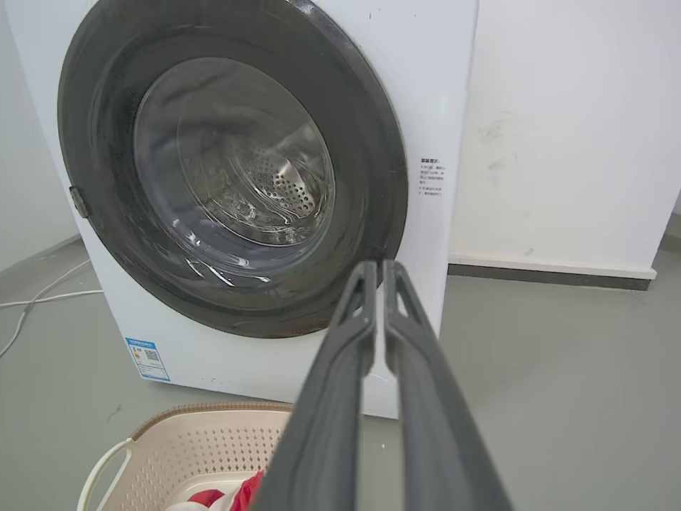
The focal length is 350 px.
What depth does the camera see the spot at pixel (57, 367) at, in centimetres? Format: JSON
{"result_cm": 88.1}
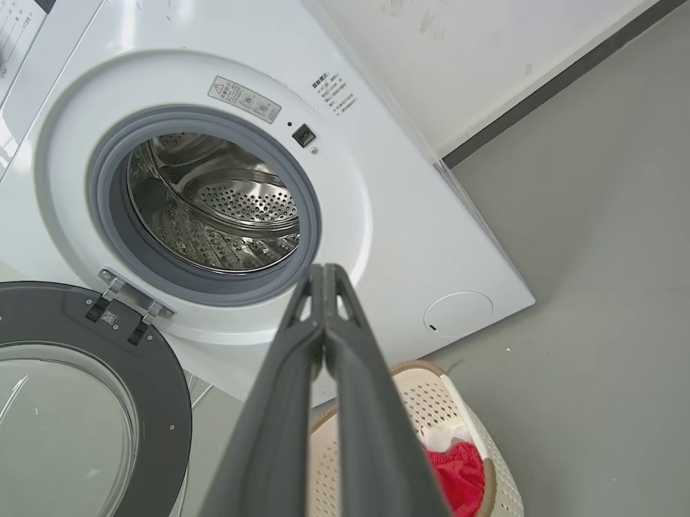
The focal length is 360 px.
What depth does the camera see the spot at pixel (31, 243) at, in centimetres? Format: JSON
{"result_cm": 51.2}
